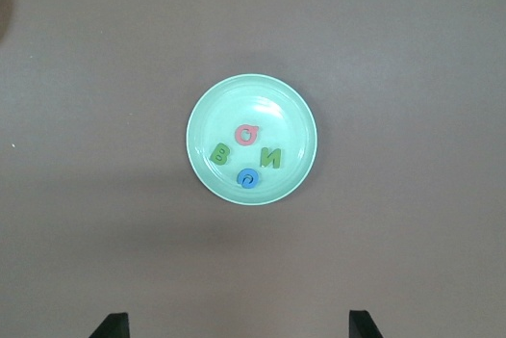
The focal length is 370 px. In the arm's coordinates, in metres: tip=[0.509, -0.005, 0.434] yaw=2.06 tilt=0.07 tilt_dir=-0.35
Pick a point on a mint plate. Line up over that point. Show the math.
Mint plate: pixel (292, 112)
Spot straight below the gripper: (268, 175)
Gap right in the picture ≈ 0.038 m
Gap up in the picture ≈ 0.097 m
Picture right, in the arm's axes = (cos(yaw), sin(yaw)) = (cos(2.06), sin(2.06)) = (-0.470, 0.883)
Picture up, in the arm's axes = (-sin(yaw), cos(yaw)) = (-0.883, -0.470)
Move = gap right × picture right + gap up × picture up = 0.038 × (-0.470, 0.883) + 0.097 × (-0.883, -0.470) = (-0.104, -0.012) m
New position = tip + move = (0.509, -0.005) + (-0.104, -0.012) = (0.405, -0.017) m
Length of the move = √((-0.104)² + (-0.012)²) = 0.105 m
Lined up already (within 0.02 m)? 0.105 ≥ 0.02, so no
